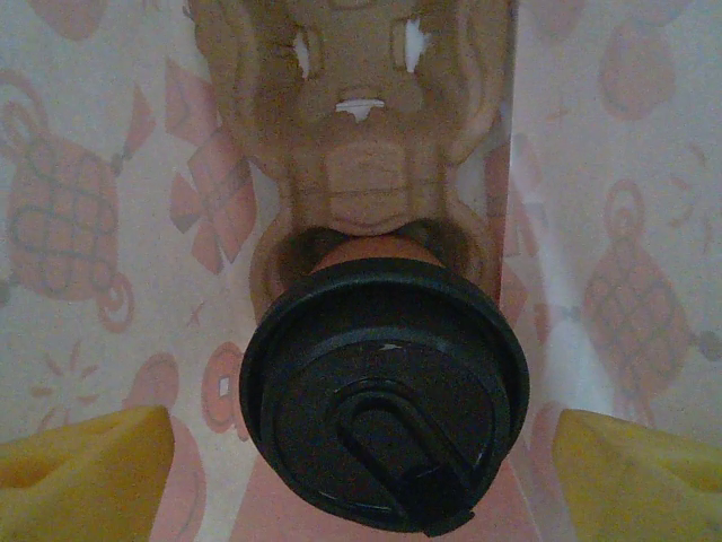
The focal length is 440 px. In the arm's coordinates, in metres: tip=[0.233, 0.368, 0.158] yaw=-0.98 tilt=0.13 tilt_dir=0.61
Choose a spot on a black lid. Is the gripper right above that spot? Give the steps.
Black lid: at (385, 375)
Going straight down, the gripper lands at: (365, 369)
Error right in the image ~ 0.005 m
Error up in the image ~ -0.002 m
Image right, in the arm's axes = (cos(yaw), sin(yaw)) = (cos(-0.98), sin(-0.98)) = (0.557, -0.830)
Image up, in the arm's axes = (-sin(yaw), cos(yaw)) = (0.830, 0.557)
Move = error right * image right + error up * image up = 0.005 * (0.557, -0.830) + (-0.002) * (0.830, 0.557) = (0.001, -0.005) m
Goal = tip + move = (0.233, 0.368) + (0.001, -0.005) = (0.234, 0.363) m
Distance to move = sqrt(0.001**2 + (-0.005)**2) = 0.005 m
Lined up (within 0.02 m)? 0.005 < 0.02, so yes
